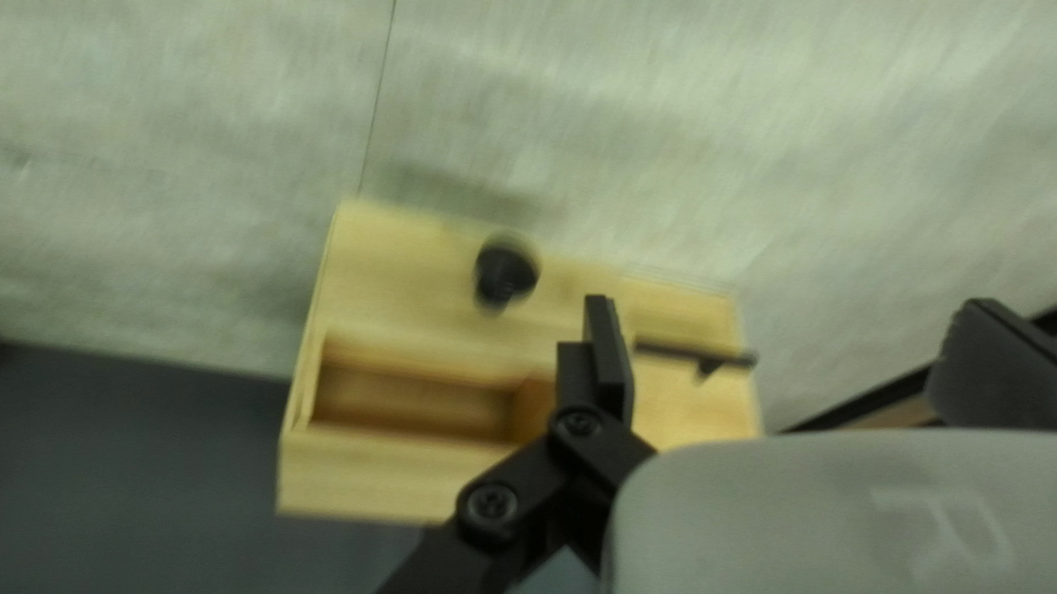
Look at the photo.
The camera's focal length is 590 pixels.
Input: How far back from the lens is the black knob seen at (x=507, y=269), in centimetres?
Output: 27.2 centimetres.
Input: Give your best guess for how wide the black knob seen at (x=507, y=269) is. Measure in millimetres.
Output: Something like 32 millimetres.
